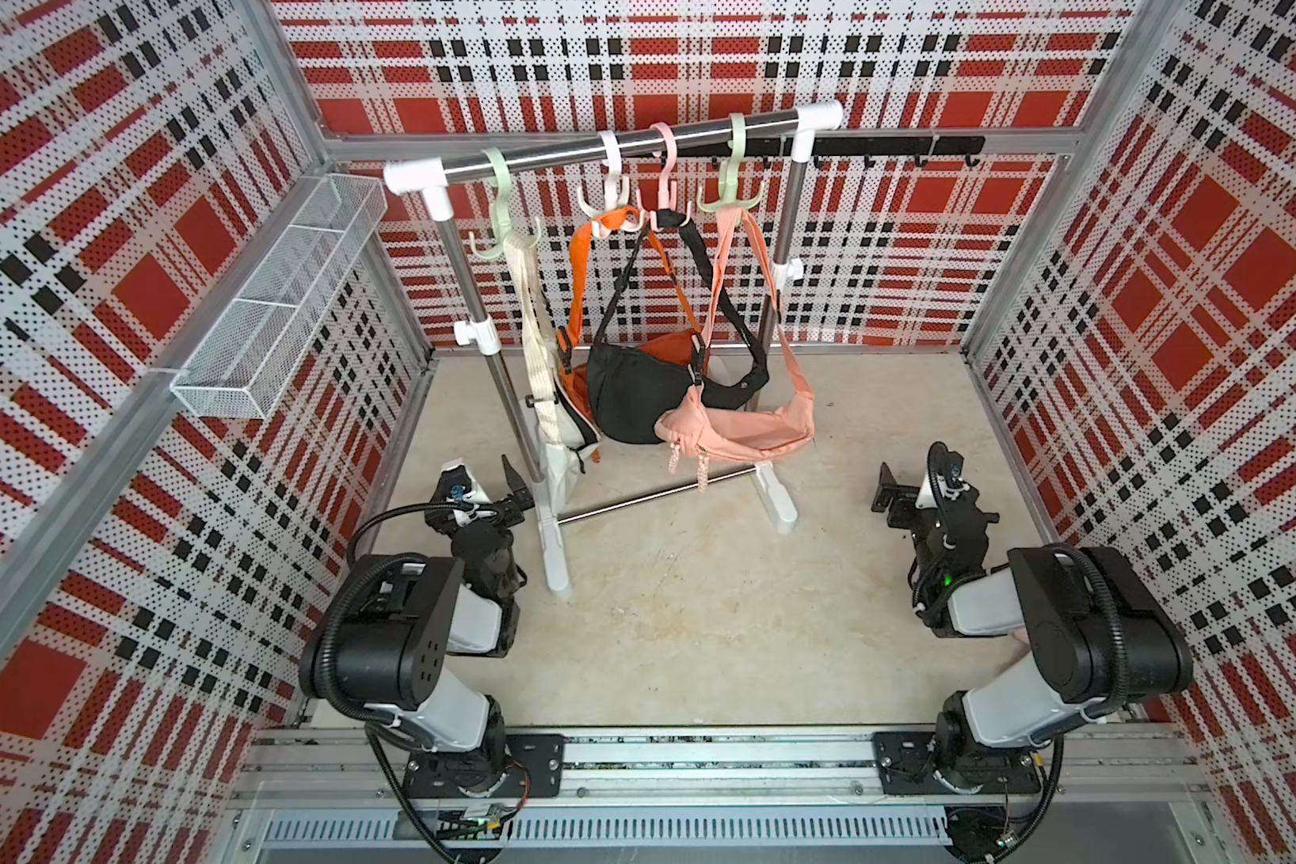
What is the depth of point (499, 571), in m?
0.716
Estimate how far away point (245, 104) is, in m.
0.773
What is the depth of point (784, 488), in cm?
97.3
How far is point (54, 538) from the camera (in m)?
0.501
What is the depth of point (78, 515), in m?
0.519
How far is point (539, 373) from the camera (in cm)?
69.5
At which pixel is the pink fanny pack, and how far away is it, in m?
(703, 428), 0.801 m
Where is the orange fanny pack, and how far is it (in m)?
(577, 374), 0.829 m
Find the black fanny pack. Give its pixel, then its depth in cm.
(630, 392), 83.4 cm
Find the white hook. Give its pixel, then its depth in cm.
(615, 191), 64.7 cm
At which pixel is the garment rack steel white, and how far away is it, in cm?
(478, 334), 70.3 cm
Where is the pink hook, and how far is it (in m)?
(668, 198), 0.649 m
